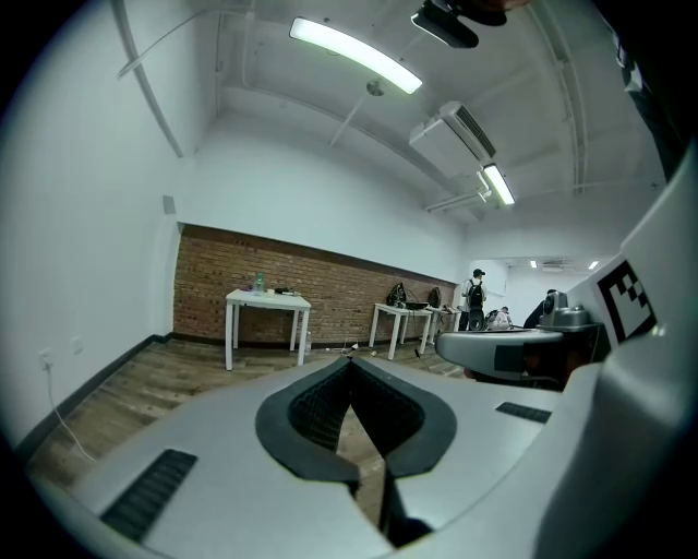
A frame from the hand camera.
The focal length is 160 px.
(1) Please tell me the depth of the white table at (266, 300) as seen from the camera.
Solution: Its depth is about 1.45m.
(2) What's the distance from my viewpoint to the point at (281, 260)?
Solution: The depth is 2.03m.
(3) In this picture, how far from the camera is the point at (362, 169)?
Solution: I'd estimate 2.30m.
(4) What's the camera-distance offset of the point at (436, 356) beyond the point at (229, 330)?
Solution: About 1.11m further away.
(5) From this vantage point, how far off is the point at (388, 194)?
Solution: I'd say 2.55m.
(6) What is the depth value of the point at (383, 182)?
Solution: Estimated at 2.49m.
(7) Between the point at (362, 169) and the white table at (266, 300), how far is it?
Solution: Around 2.31m, point to point.
